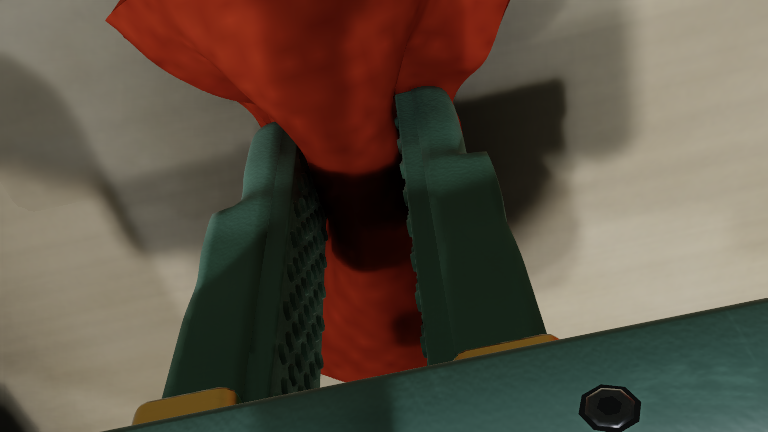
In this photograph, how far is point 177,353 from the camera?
97mm

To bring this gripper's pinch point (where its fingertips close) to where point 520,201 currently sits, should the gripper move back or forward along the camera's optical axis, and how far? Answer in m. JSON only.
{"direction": "forward", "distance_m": 0.027}

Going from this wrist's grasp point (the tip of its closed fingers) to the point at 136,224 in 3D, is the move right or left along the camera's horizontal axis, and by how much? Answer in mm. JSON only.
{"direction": "left", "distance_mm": 55}

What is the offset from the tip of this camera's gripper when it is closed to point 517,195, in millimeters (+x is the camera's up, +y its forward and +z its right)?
(-9, 26, 37)

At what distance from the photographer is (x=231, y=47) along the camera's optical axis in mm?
113

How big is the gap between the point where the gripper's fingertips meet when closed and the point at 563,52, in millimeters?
48

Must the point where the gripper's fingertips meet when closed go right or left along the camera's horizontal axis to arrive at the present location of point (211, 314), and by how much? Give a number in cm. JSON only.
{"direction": "left", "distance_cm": 1.9}

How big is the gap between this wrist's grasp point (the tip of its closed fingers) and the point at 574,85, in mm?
50

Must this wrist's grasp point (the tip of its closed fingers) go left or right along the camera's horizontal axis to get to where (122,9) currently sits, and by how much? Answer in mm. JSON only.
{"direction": "left", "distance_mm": 38}

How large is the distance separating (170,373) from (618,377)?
5.7cm

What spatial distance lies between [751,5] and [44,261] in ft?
0.568

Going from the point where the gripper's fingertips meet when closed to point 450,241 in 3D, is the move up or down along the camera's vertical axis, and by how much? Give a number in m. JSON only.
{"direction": "down", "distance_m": 0.018}

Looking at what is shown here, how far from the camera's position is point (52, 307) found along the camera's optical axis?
193 millimetres

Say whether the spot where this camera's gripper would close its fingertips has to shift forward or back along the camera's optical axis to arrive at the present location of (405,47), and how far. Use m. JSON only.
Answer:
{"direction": "back", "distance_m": 0.026}

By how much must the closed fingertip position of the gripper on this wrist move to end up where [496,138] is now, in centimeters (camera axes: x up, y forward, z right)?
(0.3, 1.7, 3.1)

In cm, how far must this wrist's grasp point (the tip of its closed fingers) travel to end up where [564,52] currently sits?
4.9

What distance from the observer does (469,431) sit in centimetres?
6.0

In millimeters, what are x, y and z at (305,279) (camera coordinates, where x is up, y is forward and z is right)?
(-10, 117, -12)

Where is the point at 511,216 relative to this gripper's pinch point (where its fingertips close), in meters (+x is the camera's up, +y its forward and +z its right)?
(-0.014, 0.030, 0.036)
